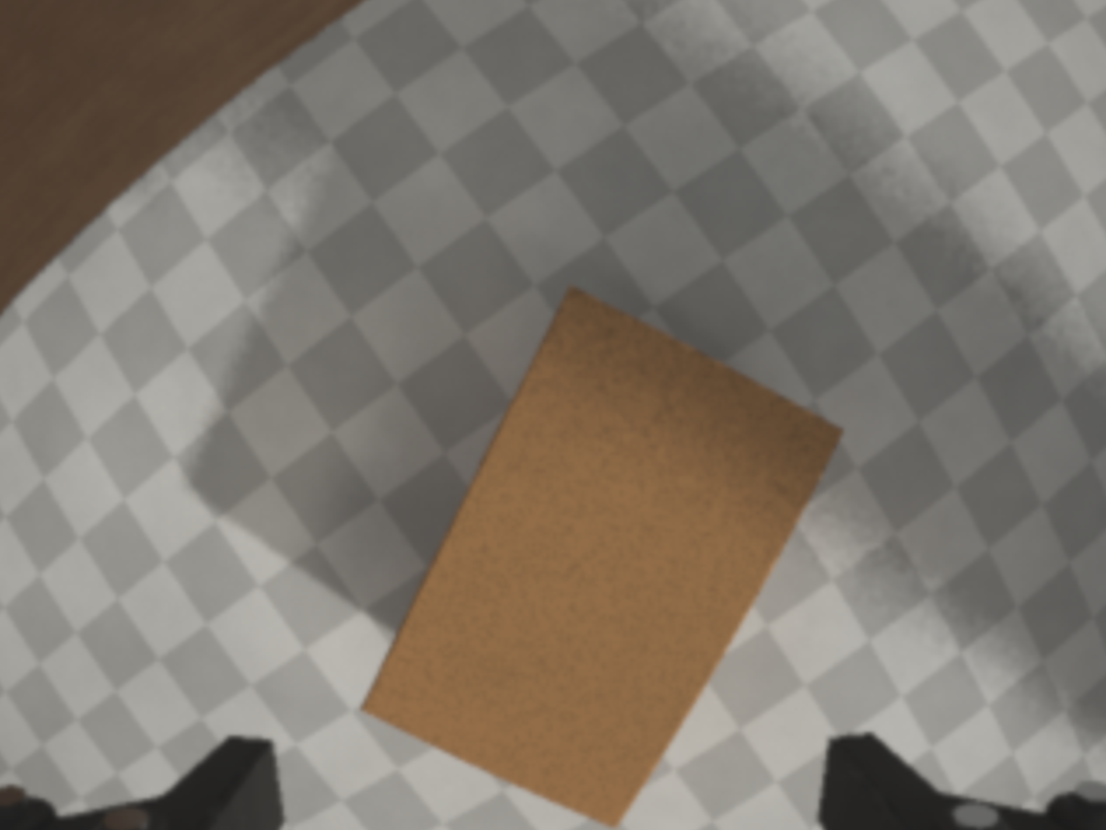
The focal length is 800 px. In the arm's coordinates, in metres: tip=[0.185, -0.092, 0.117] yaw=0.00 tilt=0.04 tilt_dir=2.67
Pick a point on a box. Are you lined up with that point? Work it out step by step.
Box: pixel (600, 562)
Spot straight below the gripper: (561, 620)
Gap right in the picture ≈ 0.007 m
Gap up in the picture ≈ 0.012 m
Picture right, in the arm's axes = (cos(yaw), sin(yaw)) = (cos(0.00), sin(0.00)) = (1.000, 0.000)
Picture up, in the arm's axes = (-sin(yaw), cos(yaw)) = (0.000, 1.000)
Move = gap right * picture right + gap up * picture up = 0.007 * (1.000, 0.000) + 0.012 * (0.000, 1.000) = (0.007, 0.012) m
New position = tip + move = (0.185, -0.092) + (0.007, 0.012) = (0.192, -0.080) m
Distance to move = sqrt(0.007^2 + 0.012^2) = 0.014 m
Lined up (within 0.02 m)? 0.014 < 0.02, so yes
